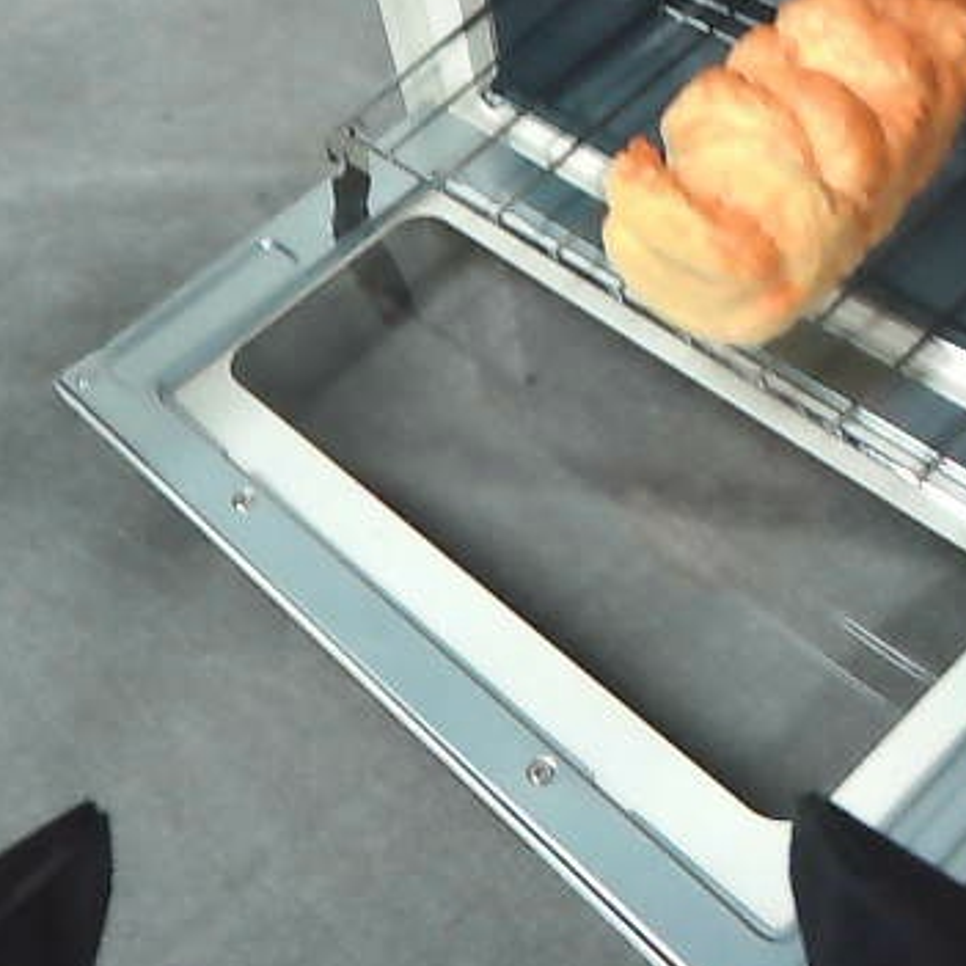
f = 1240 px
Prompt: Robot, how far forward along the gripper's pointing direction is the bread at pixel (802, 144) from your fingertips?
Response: 18.8 centimeters

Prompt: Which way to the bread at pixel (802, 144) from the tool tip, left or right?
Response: Right

